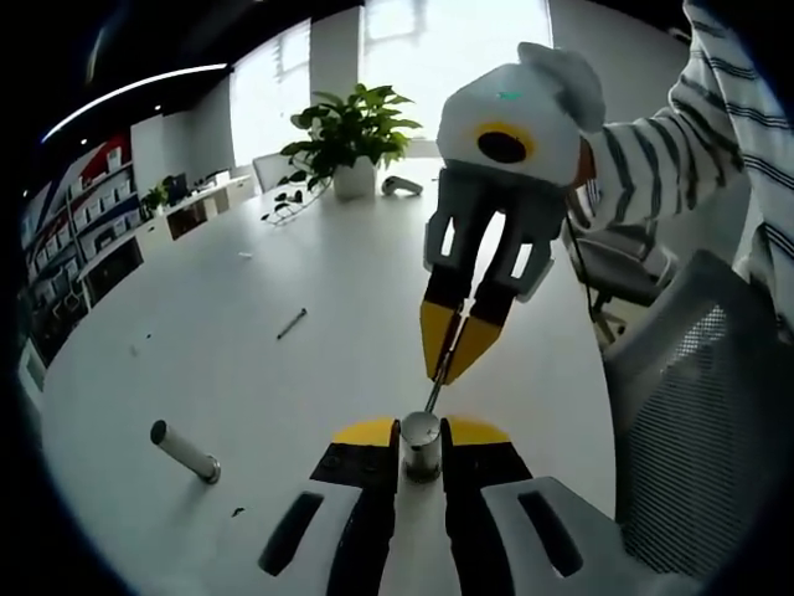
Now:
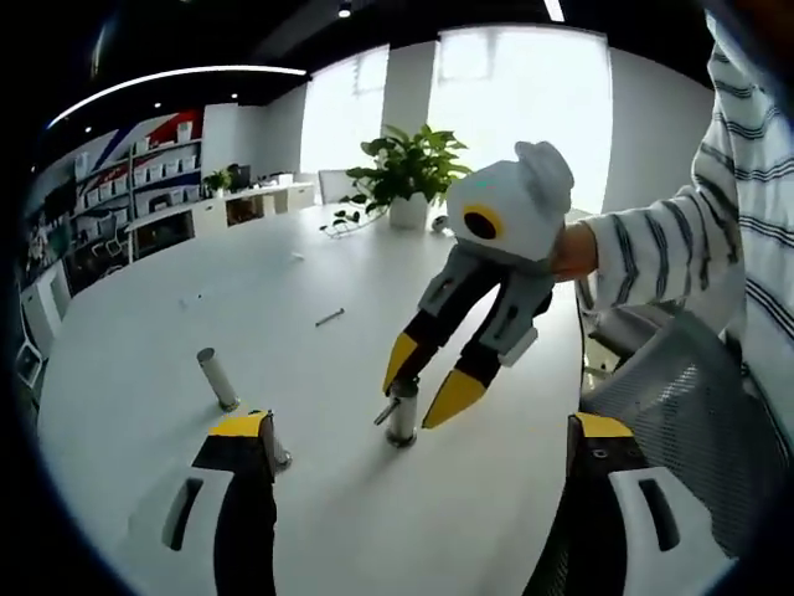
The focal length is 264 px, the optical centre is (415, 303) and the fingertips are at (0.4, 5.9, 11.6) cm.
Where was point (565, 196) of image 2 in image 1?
[600, 105]
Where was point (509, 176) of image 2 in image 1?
[532, 86]
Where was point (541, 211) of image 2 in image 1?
[579, 127]
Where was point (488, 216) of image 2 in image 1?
[514, 134]
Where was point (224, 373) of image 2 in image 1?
[188, 442]
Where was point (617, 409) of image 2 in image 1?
[638, 370]
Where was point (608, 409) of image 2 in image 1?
[629, 370]
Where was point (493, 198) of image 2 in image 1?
[517, 112]
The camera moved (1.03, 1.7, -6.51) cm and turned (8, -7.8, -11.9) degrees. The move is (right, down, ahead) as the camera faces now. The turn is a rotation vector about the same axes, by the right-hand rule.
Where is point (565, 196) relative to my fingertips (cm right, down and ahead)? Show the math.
In image 1: (600, 105)
Lens distortion: too large to triangulate
Depth by eye ≈ 12.9 cm
Right of the camera ≈ 8.9 cm
Down from the camera ≈ -6.4 cm
From the fingertips = (right, down, depth) − fingertips = (8.9, -6.4, 12.9) − (0.4, 5.9, 11.6) = (8.5, -12.3, 1.3) cm
Would closing now pinch that exact spot? no
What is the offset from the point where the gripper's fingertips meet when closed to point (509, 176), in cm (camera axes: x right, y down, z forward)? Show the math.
In image 1: (532, 86)
Lens distortion: too large to triangulate
Depth by eye ≈ 13.5 cm
Right of the camera ≈ 5.5 cm
Down from the camera ≈ -7.4 cm
From the fingertips = (right, down, depth) − fingertips = (5.5, -7.4, 13.5) − (0.4, 5.9, 11.6) = (5.1, -13.3, 1.9) cm
Would closing now pinch that exact spot? no
